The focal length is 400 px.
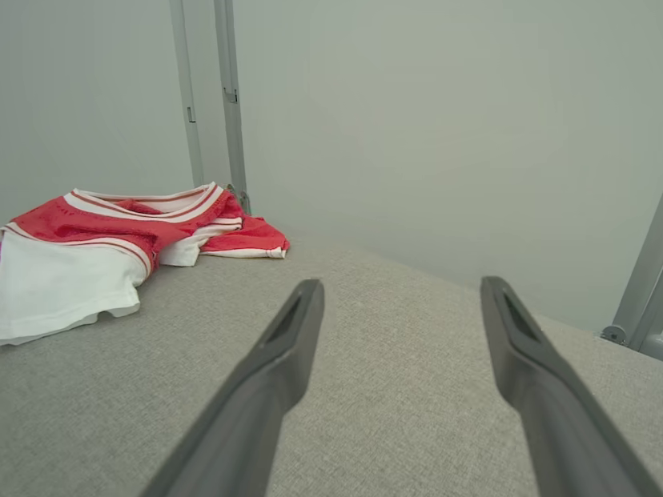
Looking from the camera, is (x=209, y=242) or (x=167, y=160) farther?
(x=167, y=160)

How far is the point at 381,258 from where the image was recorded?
1.583 ft

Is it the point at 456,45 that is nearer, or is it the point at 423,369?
the point at 423,369

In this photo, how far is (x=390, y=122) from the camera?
27.51 inches

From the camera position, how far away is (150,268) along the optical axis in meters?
0.422

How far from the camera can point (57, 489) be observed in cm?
22.9

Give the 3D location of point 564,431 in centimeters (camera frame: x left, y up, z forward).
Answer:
(-4.0, -3.2, 6.2)

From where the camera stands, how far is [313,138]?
83.1 cm

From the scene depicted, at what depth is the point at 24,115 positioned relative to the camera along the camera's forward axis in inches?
29.83

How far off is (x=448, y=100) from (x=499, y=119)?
8.9 centimetres

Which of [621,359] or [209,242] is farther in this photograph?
[209,242]

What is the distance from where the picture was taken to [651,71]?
1.392 feet

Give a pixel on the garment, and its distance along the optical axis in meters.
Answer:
(82, 268), 0.375 meters

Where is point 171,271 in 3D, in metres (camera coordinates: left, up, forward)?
(0.172, -0.026, 0.454)

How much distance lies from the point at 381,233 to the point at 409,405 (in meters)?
0.542

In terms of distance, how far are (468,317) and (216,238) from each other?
0.315 meters

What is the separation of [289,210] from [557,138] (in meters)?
0.601

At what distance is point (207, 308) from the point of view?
38.3cm
